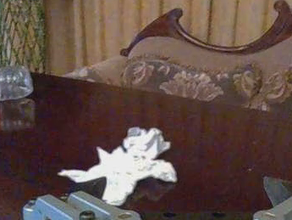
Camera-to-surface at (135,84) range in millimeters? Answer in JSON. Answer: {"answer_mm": 1690}
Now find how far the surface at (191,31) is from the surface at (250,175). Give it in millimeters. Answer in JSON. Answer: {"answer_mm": 2067}
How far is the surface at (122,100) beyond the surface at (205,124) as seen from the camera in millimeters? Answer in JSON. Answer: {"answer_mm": 101}
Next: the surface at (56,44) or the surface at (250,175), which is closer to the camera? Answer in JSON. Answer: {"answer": "surface at (250,175)"}
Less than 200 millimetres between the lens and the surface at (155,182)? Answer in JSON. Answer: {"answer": false}
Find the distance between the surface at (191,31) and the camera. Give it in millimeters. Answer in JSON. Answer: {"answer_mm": 2373}
